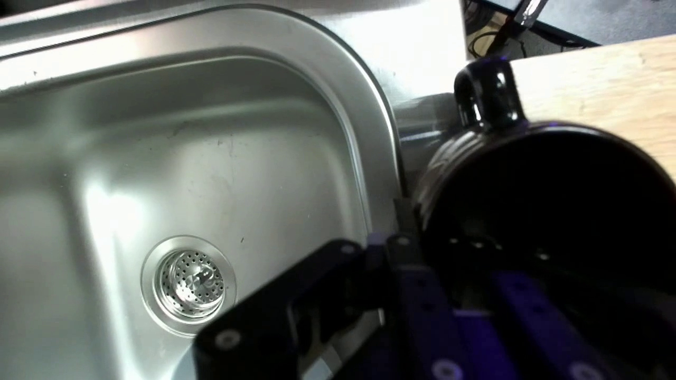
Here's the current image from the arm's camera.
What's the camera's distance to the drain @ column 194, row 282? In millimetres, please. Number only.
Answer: 453
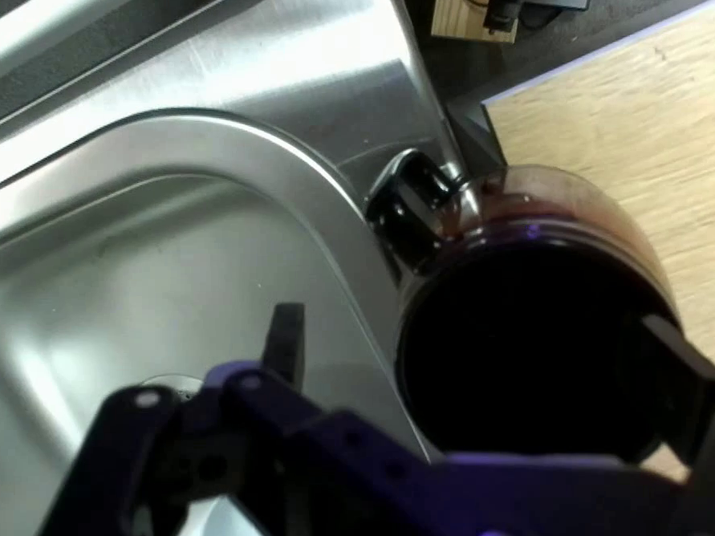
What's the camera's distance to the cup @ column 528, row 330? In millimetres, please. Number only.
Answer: 196
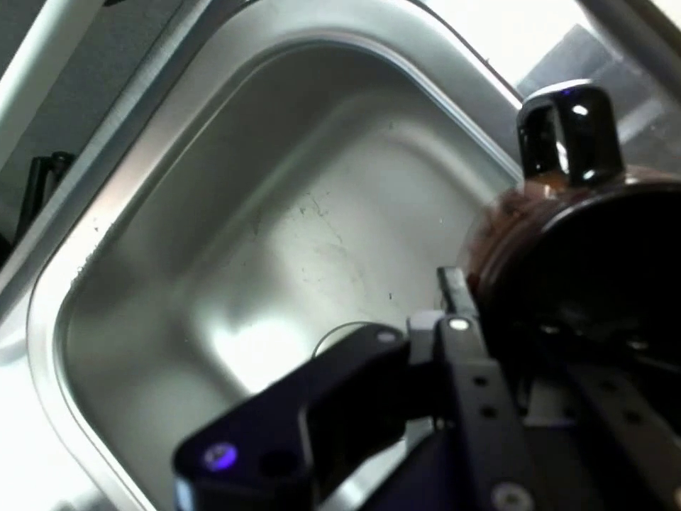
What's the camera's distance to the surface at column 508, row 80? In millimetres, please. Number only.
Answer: 251
